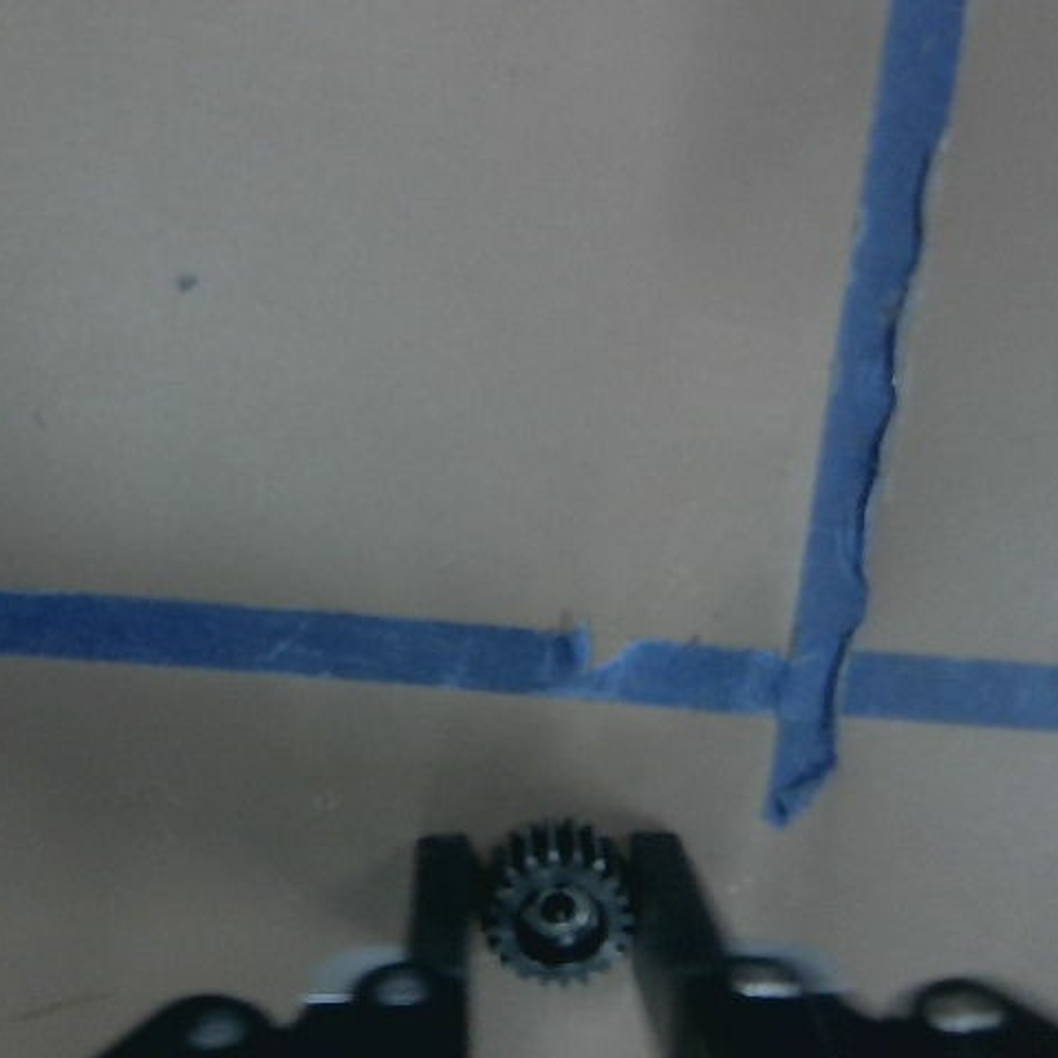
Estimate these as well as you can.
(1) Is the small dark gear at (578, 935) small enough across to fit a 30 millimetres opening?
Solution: Yes.
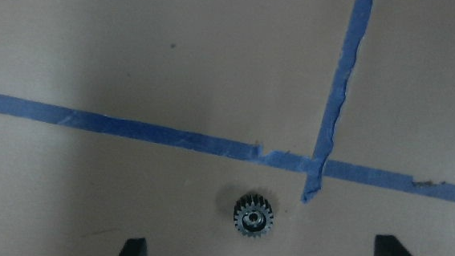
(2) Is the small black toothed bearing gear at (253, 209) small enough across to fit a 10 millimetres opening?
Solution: No.
